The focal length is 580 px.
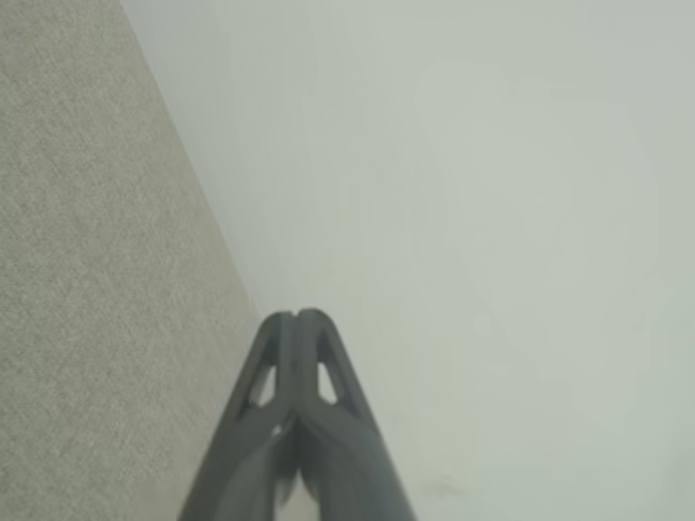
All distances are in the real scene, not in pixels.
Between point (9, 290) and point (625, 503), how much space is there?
39.32 inches

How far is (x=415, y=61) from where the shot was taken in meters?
0.545

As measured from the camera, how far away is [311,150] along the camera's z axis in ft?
1.943

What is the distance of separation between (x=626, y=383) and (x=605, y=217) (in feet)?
0.880

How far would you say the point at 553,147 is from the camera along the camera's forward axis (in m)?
0.591

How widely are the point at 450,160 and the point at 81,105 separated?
40.5 cm

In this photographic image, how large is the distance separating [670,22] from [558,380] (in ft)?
1.462

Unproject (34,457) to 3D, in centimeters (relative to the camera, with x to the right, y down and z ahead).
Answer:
(-10.7, 6.7, 18.8)

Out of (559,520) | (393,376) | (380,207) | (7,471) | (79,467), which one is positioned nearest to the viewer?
(7,471)

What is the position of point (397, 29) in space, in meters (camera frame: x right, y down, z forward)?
(0.044, -0.208, 0.530)

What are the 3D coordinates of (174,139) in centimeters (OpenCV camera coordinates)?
(-11.4, -8.0, 37.7)

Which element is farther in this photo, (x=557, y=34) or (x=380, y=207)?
(x=380, y=207)

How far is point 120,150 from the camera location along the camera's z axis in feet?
0.961

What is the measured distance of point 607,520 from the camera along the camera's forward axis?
94.5cm

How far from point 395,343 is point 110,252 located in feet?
1.697

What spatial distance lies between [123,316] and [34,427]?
0.249 ft

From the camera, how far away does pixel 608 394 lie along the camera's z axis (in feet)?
2.583

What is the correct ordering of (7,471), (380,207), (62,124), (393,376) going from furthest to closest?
(393,376) → (380,207) → (62,124) → (7,471)

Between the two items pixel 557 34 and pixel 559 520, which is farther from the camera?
pixel 559 520

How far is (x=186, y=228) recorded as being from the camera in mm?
354

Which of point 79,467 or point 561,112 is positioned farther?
point 561,112

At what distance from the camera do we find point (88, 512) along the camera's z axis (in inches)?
8.20

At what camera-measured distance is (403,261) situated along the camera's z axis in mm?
667
